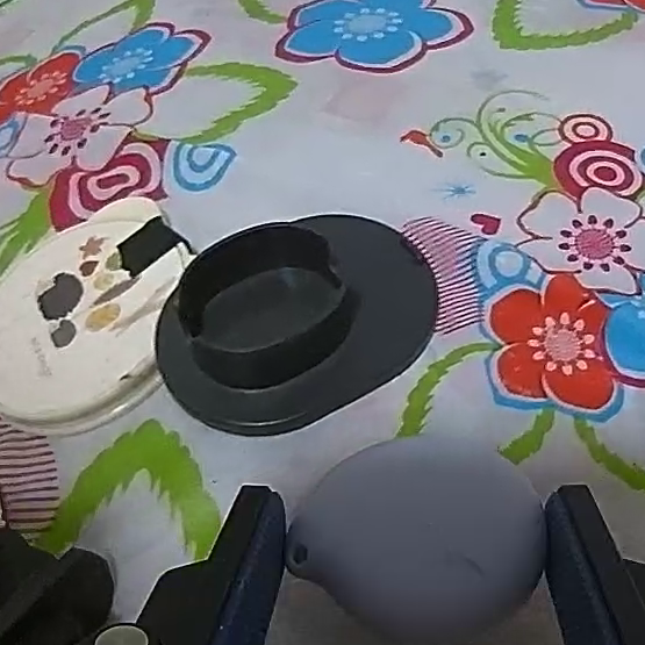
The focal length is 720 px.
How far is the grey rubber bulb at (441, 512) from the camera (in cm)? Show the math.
Real span ~ 3.7 cm
Edge pixels: (364, 623), (486, 448)
Span in the image = sqrt((486 - 364)**2 + (623 - 448)**2) = 213 px
Distance from the camera = focal length * real span / span in the image = 720 * 3.7 / 213 = 12.5 cm
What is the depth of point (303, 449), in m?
0.16
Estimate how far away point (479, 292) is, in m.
0.18
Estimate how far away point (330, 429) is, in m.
0.16
